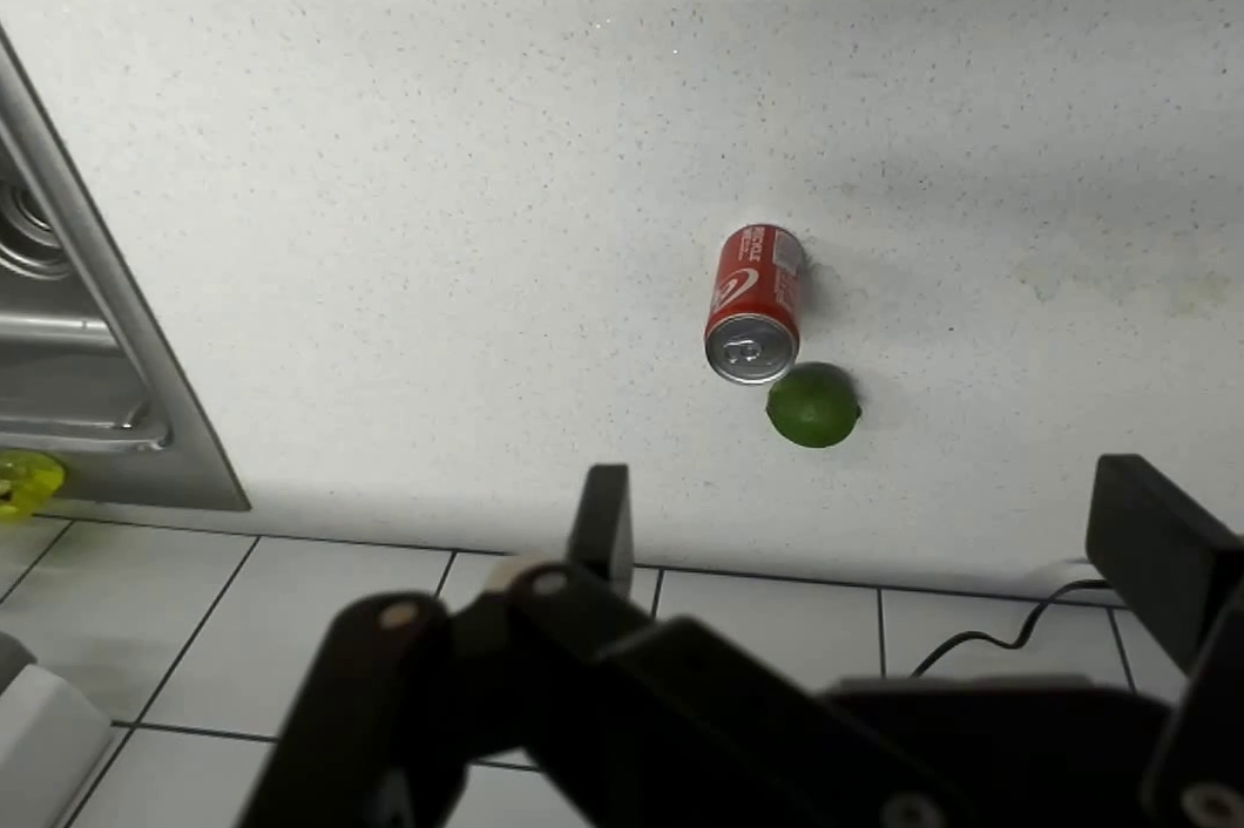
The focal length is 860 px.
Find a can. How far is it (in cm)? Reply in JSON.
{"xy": [751, 333], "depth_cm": 49.4}
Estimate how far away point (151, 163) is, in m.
0.591
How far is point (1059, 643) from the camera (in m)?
0.743
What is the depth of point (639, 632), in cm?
9.9
